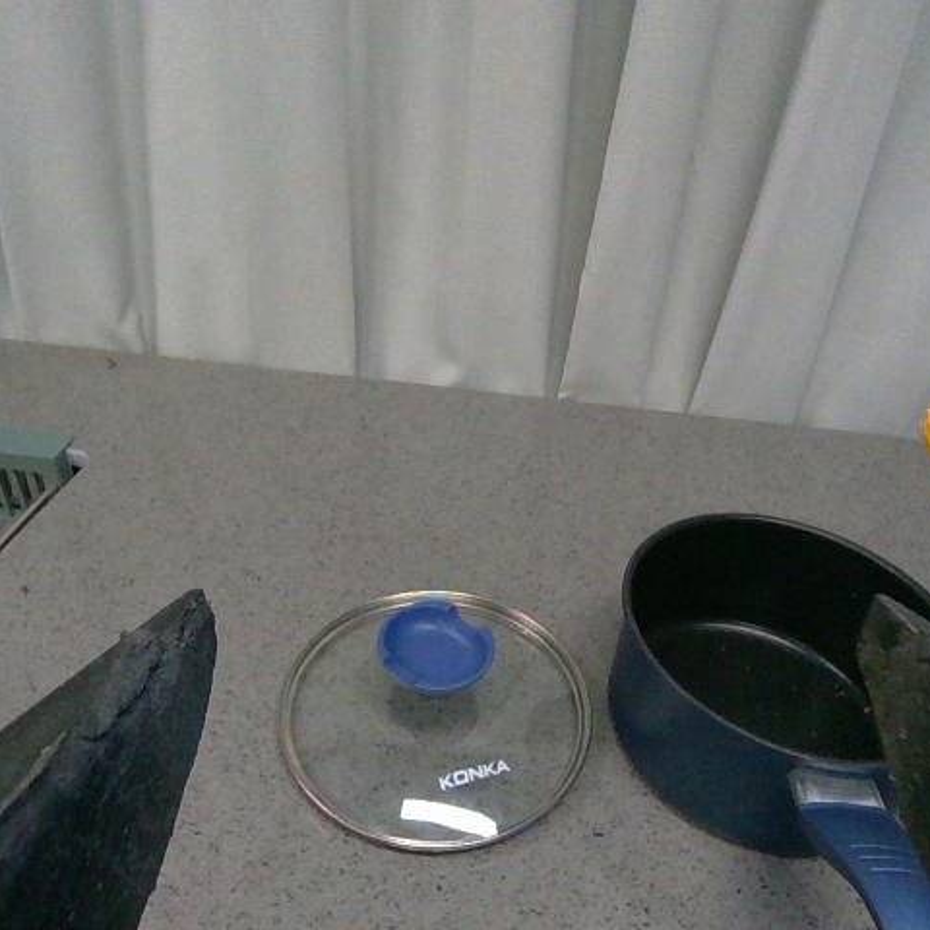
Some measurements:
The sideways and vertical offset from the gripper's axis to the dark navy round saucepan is 0.149 metres right and 0.264 metres down.
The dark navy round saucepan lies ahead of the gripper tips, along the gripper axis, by 0.237 metres.
